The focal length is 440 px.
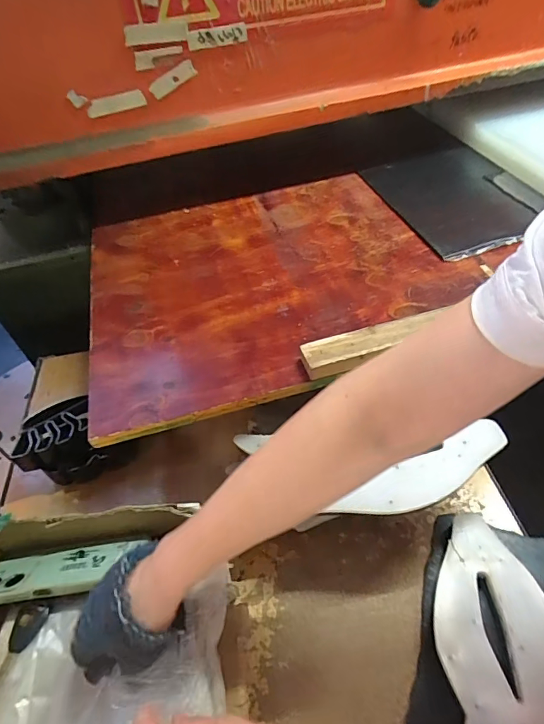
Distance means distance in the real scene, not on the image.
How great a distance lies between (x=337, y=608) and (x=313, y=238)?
1.511 feet

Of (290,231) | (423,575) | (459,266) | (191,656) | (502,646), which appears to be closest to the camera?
(191,656)

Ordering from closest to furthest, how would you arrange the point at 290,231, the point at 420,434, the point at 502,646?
the point at 420,434 < the point at 502,646 < the point at 290,231

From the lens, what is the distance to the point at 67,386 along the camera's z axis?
70.7 centimetres

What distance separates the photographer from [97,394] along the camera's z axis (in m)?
0.459

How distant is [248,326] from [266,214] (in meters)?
0.247

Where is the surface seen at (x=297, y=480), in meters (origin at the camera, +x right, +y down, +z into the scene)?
(0.018, 0.084, 0.315)

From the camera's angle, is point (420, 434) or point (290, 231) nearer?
point (420, 434)

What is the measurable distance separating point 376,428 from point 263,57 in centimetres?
55.9

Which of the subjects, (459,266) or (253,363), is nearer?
(253,363)

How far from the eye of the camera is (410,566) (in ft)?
1.573

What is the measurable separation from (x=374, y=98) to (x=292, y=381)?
0.484m

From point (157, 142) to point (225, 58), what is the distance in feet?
0.473

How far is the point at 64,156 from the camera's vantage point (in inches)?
23.52

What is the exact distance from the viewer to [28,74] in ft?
1.892

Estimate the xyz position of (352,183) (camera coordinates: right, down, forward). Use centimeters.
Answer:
(13.4, -29.8, 72.4)

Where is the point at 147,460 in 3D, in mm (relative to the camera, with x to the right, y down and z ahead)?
(-169, 133, 602)

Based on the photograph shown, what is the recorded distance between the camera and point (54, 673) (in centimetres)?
41.0

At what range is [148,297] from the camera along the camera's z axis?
1.855ft

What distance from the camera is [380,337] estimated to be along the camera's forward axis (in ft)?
1.510

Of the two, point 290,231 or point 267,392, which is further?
point 290,231

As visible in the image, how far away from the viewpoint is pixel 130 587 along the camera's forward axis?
0.337 meters
